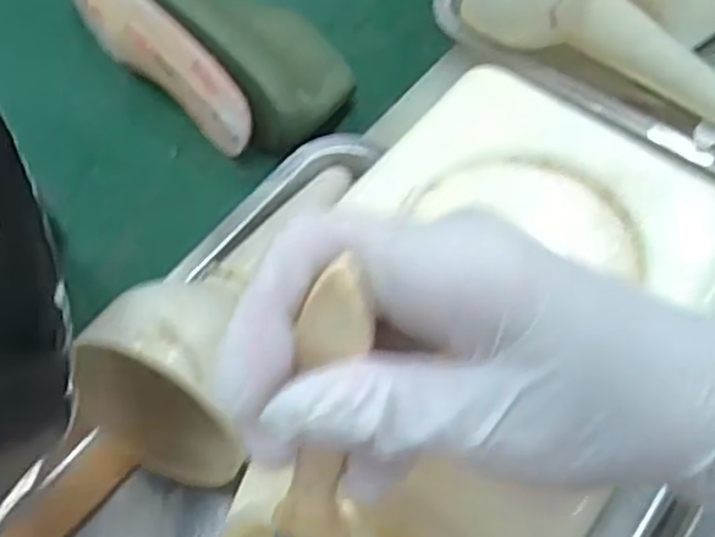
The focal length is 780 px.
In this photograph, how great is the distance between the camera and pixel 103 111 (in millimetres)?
590

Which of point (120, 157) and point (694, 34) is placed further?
point (120, 157)

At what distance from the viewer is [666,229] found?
259 mm

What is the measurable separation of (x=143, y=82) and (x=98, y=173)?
8.4 centimetres

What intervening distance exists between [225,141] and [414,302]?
1.298 ft

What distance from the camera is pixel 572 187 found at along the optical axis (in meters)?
0.271

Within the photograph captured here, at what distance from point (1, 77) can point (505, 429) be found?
56.8 centimetres

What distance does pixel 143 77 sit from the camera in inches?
22.76

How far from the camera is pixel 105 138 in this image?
1.889ft

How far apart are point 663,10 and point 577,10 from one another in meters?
0.060

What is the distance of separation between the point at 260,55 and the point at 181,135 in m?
0.091

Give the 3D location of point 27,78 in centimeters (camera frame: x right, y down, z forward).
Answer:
(-25.7, -14.8, 60.9)

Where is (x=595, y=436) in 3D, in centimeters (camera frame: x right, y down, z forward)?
(5.3, 3.7, 17.0)

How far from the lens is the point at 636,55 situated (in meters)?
0.468

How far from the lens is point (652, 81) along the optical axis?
0.467m

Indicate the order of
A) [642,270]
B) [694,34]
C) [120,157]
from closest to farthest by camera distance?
[642,270] → [694,34] → [120,157]

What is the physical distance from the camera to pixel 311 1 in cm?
62.0

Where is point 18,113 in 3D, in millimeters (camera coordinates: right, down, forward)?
(-257, -119, 594)

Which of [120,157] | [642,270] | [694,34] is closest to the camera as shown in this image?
[642,270]

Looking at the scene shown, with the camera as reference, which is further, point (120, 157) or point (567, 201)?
point (120, 157)

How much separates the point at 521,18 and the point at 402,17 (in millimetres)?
158

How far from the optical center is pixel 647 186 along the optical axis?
26.9 centimetres
